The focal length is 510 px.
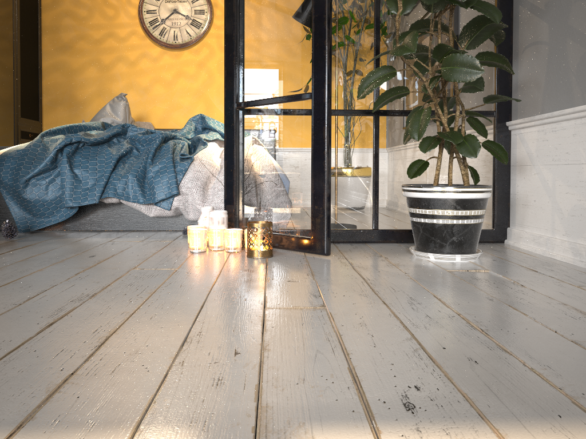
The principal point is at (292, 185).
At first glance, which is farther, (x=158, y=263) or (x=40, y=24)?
(x=40, y=24)

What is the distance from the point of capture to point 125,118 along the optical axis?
4154 millimetres

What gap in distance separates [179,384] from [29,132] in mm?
4591

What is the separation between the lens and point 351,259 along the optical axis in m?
2.00

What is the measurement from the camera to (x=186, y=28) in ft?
16.4

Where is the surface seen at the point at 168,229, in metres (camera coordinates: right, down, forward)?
(-0.72, 0.26, 2.93)

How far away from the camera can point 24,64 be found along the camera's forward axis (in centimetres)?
463

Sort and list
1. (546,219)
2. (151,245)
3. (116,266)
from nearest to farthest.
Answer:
(116,266) → (546,219) → (151,245)

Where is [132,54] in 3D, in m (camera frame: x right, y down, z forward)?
(-1.59, -1.29, 5.02)

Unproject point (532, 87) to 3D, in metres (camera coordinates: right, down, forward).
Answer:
(1.08, -0.44, 2.28)

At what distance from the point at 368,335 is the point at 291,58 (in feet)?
4.58

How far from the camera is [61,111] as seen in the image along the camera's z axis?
501cm

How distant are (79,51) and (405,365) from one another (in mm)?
4982

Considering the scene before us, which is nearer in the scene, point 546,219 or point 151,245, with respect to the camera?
point 546,219

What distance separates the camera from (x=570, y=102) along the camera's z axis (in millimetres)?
1990

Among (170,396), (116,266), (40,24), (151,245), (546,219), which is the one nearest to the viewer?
(170,396)

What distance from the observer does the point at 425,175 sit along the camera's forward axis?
2482 mm

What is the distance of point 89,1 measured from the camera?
16.4ft

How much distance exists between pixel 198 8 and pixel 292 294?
421cm

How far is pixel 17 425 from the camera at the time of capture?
682mm

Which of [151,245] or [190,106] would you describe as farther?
[190,106]

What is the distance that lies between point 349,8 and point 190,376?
2.03 meters

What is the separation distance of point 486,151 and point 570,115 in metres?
0.55
